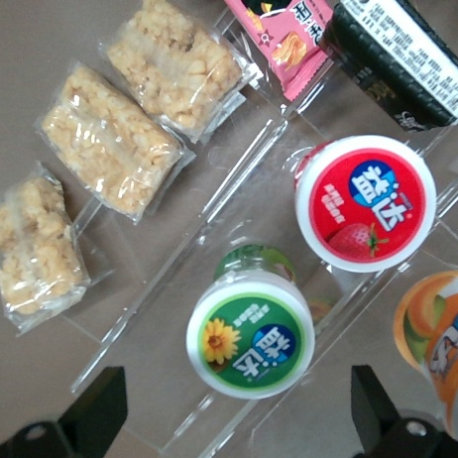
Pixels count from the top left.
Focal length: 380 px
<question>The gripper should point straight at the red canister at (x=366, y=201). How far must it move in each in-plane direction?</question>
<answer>4.9 cm to the right, then 6.8 cm up.</answer>
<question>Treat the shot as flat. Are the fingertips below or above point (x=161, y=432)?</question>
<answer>Above.</answer>
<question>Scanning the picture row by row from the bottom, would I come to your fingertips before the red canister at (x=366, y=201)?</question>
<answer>Yes.</answer>
